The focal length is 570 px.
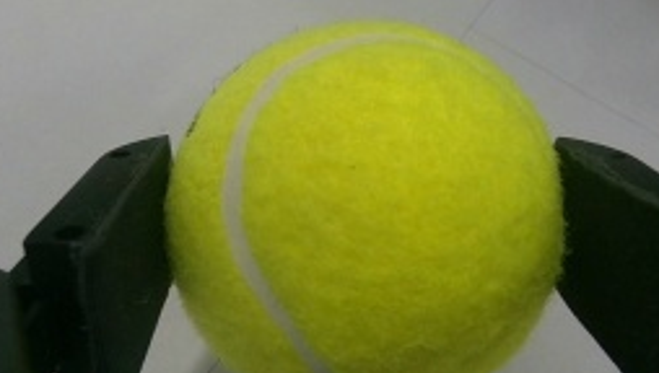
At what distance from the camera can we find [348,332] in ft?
0.267

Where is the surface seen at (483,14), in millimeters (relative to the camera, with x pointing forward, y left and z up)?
(220, -59, 65)

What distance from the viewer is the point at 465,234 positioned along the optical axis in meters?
0.082

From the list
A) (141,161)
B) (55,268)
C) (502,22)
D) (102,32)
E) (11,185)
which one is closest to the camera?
(55,268)

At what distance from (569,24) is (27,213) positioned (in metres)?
0.203

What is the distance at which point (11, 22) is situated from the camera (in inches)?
7.22

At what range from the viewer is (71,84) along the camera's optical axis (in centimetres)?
17.4

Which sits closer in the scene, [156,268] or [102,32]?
[156,268]

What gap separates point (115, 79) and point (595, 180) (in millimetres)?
142

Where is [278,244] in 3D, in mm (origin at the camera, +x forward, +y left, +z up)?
(82, 7, -9)

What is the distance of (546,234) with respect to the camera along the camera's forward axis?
9.1 cm

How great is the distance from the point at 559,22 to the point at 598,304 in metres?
0.161

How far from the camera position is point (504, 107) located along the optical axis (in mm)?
92

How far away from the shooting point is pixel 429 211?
8.1cm

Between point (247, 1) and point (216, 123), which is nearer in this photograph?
point (216, 123)

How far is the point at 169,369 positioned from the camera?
0.443 feet

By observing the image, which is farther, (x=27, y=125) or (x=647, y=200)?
(x=27, y=125)

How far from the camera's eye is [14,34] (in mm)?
181

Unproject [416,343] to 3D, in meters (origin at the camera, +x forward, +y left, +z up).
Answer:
(0.082, -0.013, -0.023)

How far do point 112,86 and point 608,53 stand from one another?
0.181 metres

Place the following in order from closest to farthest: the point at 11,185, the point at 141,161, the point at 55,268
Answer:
the point at 55,268, the point at 141,161, the point at 11,185

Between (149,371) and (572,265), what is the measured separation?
9.9cm

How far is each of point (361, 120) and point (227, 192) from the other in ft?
0.076
